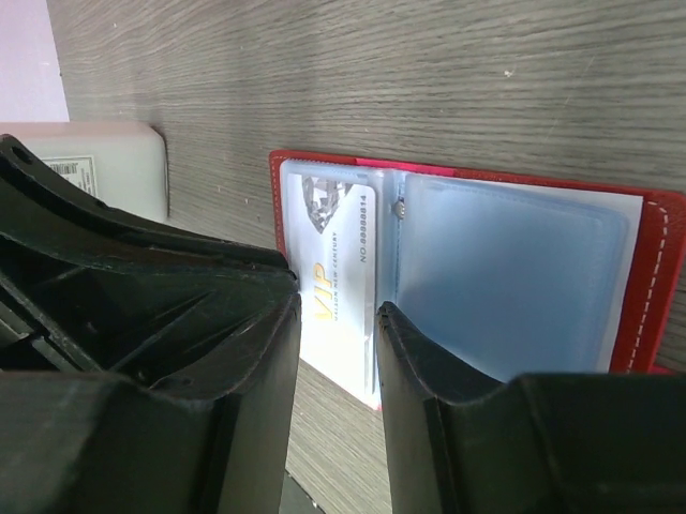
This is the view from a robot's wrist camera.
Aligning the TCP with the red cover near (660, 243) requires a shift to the right.
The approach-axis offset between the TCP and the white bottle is 0.156 meters.
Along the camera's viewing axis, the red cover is 0.091 meters out.
